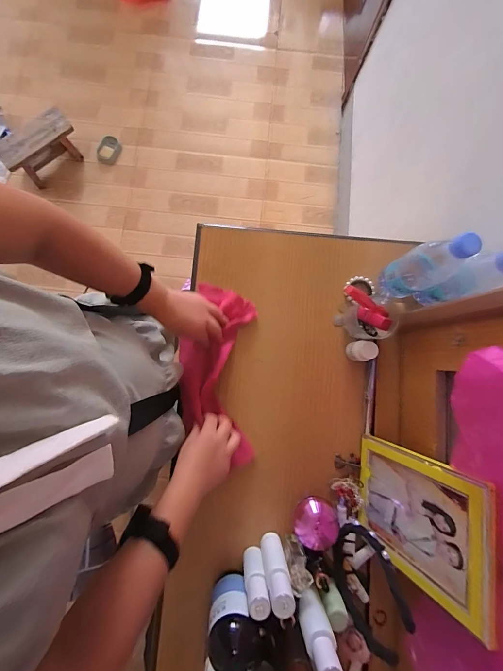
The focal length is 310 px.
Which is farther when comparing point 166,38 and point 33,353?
point 166,38

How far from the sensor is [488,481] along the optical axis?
1.275 ft

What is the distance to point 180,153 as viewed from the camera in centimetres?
133.8

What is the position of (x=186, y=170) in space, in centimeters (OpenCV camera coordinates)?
(-29.0, -73.6, 132.5)

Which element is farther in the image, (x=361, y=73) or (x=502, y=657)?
(x=361, y=73)

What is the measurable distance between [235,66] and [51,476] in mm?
1839

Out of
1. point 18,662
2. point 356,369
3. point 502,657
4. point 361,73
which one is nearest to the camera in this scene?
point 18,662

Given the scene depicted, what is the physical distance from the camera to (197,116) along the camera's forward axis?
1379mm

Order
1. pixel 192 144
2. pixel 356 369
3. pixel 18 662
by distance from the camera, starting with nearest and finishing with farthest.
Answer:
pixel 18 662 < pixel 356 369 < pixel 192 144

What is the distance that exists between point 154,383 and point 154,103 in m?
1.521

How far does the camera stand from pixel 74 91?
1370 millimetres

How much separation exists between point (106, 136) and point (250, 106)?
675 millimetres

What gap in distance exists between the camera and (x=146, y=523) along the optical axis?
44.1 cm

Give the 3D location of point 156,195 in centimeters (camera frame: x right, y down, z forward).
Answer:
(-42.0, -62.3, 131.9)

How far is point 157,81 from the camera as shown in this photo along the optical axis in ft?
4.536

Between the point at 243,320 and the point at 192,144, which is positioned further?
the point at 192,144

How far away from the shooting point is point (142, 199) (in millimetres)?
1314

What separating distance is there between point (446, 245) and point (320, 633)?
0.556m

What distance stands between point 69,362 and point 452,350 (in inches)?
18.91

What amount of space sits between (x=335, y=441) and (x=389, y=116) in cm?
92.7

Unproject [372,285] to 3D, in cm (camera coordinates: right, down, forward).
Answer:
(23.3, -10.0, 60.7)

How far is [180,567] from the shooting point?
1.840 ft

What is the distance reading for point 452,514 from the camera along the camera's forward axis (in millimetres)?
429
